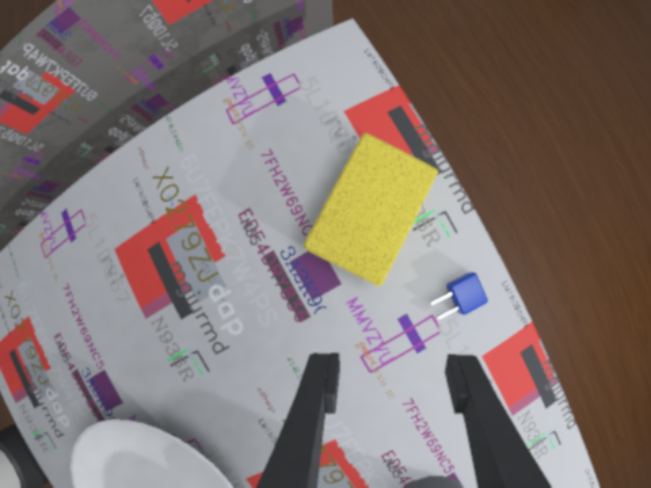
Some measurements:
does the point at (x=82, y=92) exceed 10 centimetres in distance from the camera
Yes.
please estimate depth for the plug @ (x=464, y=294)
27.0 centimetres.
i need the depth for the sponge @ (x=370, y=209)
25.8 centimetres.
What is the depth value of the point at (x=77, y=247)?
30.4 centimetres.
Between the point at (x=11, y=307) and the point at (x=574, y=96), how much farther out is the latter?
80.7 centimetres.
